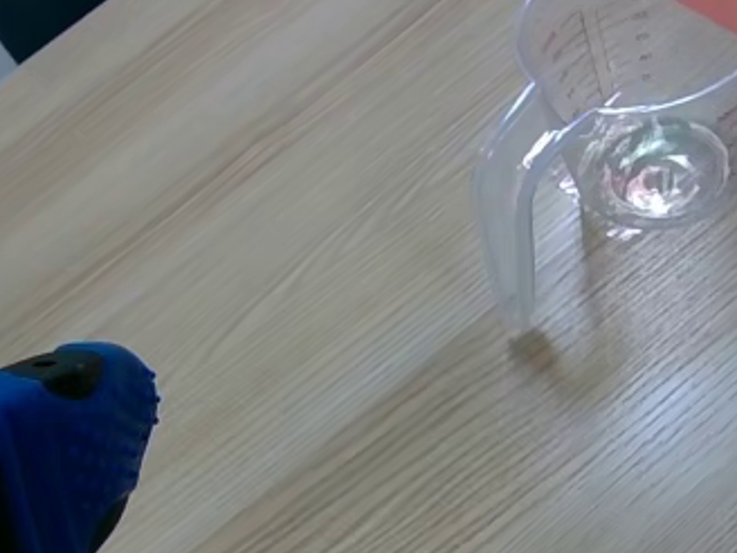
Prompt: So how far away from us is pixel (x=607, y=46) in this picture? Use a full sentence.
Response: The distance between the lens and pixel (x=607, y=46) is 36.1 centimeters.

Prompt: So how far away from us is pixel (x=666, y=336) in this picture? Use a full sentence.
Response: The distance between the lens and pixel (x=666, y=336) is 33.0 centimeters.

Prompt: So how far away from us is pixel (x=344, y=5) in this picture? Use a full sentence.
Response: The distance between the lens and pixel (x=344, y=5) is 51.9 centimeters.

